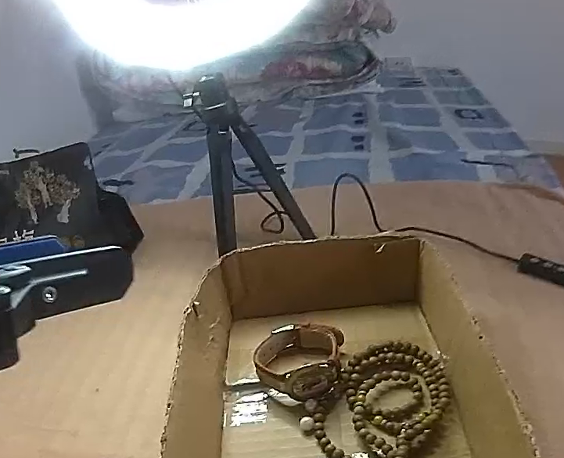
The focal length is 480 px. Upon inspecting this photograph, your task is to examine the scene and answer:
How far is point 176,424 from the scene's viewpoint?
0.235 meters

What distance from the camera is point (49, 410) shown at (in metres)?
0.332

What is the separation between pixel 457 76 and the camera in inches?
52.60

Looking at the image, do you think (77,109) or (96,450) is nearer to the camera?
(96,450)

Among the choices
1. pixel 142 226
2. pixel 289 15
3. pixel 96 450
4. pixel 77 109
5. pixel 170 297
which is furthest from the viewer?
pixel 77 109

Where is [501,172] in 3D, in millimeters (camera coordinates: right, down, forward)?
(311, -92, 643)

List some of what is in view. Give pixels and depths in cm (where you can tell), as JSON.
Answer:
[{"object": "black printed bag", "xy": [32, 199], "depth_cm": 49.3}, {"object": "black tripod", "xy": [228, 160], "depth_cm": 41.6}, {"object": "open cardboard box", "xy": [488, 366], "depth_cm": 24.0}, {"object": "brown-strap watch", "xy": [299, 358]}]

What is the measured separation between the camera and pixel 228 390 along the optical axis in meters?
0.322

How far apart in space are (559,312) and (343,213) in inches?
10.60

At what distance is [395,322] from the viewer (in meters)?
0.359

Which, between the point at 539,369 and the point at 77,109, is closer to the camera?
the point at 539,369

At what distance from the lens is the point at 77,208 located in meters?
0.484

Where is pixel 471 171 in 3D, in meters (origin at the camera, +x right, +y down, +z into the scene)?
(0.267, -0.091, 0.653)

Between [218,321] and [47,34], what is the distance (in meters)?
1.012

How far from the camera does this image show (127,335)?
0.405 m

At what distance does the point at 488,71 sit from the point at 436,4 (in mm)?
291

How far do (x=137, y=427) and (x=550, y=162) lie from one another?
1.628 metres

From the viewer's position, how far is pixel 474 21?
1.414 metres
